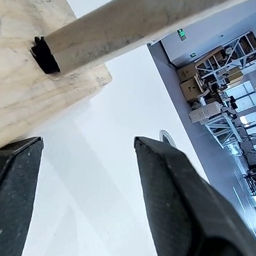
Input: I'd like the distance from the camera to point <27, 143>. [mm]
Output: 74 mm
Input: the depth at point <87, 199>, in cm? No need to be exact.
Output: 13 cm
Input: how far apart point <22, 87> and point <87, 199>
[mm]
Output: 80 mm
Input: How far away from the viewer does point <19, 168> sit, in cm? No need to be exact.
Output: 7 cm
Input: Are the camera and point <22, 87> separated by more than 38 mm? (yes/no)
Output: yes
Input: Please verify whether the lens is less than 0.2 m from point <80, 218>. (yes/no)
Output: yes
